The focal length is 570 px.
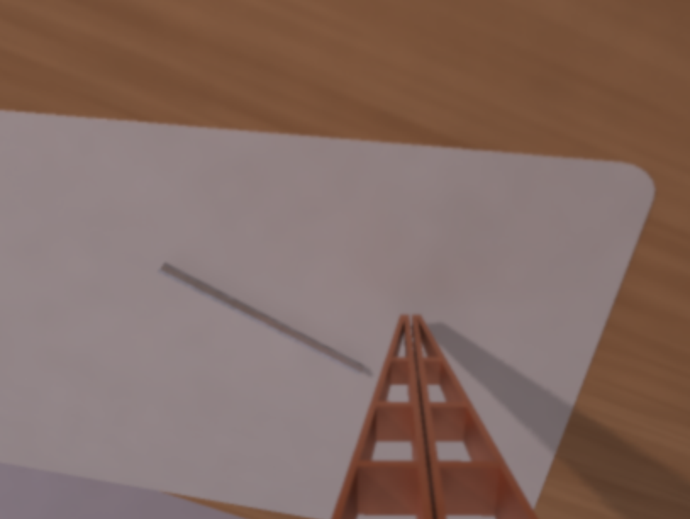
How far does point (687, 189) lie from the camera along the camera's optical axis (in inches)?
4.80

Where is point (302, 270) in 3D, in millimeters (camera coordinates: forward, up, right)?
(168, -3, -12)

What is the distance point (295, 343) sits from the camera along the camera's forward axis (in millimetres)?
195

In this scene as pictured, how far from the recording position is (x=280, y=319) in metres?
0.187

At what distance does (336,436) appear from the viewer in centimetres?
23.5

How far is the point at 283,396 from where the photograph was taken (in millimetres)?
221

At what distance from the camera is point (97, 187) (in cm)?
16.1

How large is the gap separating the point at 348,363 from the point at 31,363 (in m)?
0.137

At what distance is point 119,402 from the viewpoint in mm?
252

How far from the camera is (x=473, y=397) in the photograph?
0.196m

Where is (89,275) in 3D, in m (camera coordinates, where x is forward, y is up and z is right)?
(0.191, -0.005, -0.083)

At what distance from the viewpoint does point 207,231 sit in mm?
164

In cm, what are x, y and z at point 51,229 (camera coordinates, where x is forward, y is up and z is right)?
(17.9, 1.0, -8.9)
